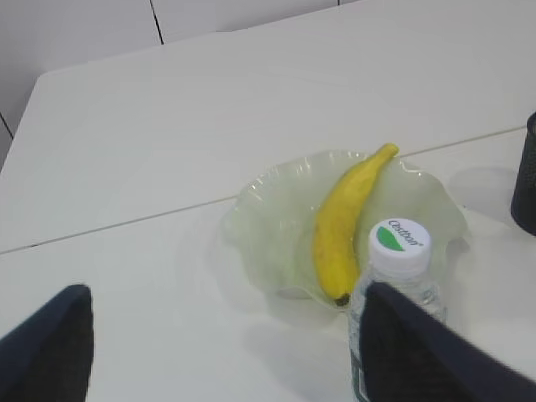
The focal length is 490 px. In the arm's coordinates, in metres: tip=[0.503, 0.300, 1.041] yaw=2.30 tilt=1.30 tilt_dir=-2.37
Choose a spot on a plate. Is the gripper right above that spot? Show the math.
Plate: at (281, 220)
Spot straight below the gripper: below the image
Error right in the image ≈ 0.027 m
Error up in the image ≈ 0.333 m
Image right, in the arm's axes = (cos(yaw), sin(yaw)) = (cos(2.30), sin(2.30)) = (-0.666, 0.746)
Image up, in the arm's axes = (-sin(yaw), cos(yaw)) = (-0.746, -0.666)
Move = error right × image right + error up × image up = 0.027 × (-0.666, 0.746) + 0.333 × (-0.746, -0.666) = (-0.266, -0.202) m
Target = tip + move = (0.503, 0.300) + (-0.266, -0.202) = (0.237, 0.098) m
Distance to move = √((-0.266)² + (-0.202)²) = 0.334 m
Lined up (within 0.02 m)? 0.334 ≥ 0.02, so no
